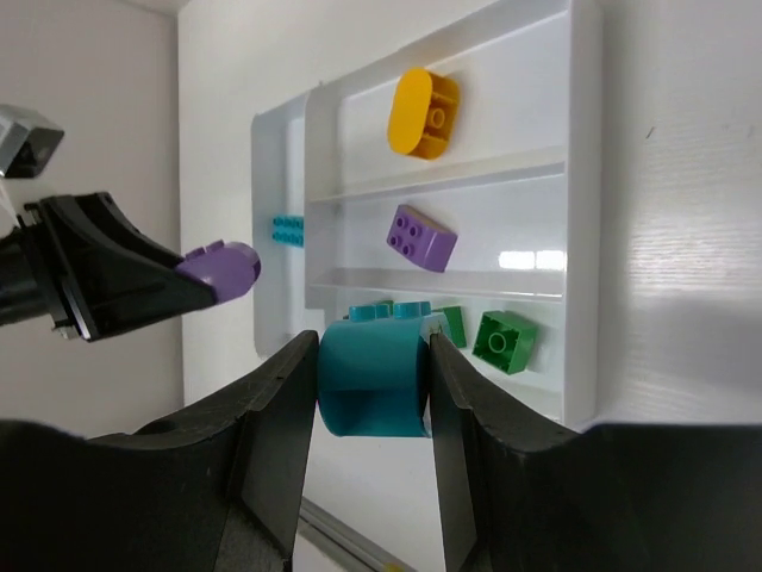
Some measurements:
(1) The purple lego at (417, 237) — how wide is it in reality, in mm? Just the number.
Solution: 34
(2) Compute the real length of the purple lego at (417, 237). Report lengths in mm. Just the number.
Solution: 53
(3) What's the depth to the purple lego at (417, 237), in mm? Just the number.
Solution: 358
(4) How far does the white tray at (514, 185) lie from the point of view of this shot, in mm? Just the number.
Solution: 317
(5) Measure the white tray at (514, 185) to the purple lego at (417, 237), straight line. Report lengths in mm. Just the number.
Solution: 82
